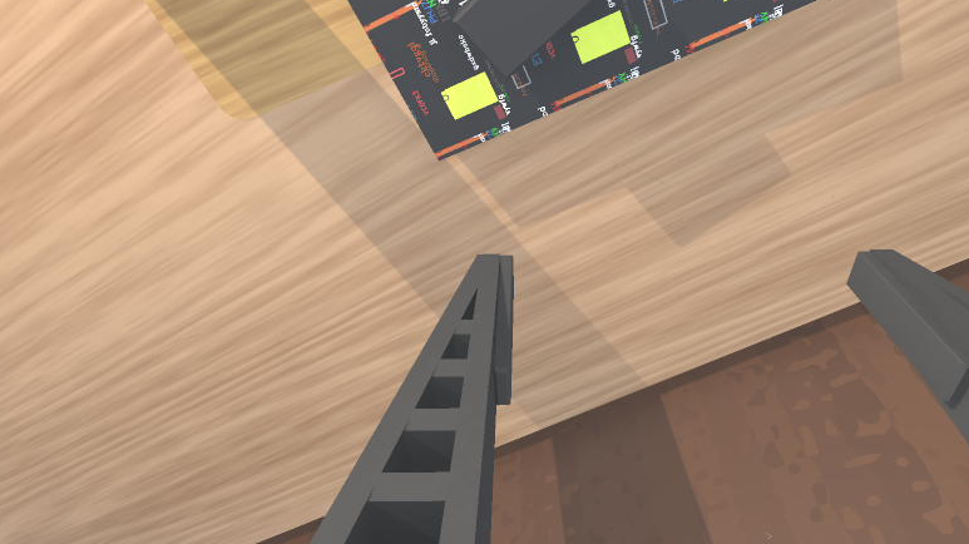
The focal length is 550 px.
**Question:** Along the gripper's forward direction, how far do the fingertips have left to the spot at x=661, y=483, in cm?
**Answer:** 17.5

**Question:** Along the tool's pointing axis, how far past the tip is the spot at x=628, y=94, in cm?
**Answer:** 24.6

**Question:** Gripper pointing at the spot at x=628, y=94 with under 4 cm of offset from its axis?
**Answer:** no

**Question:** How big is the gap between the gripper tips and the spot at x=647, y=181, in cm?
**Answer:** 27.1

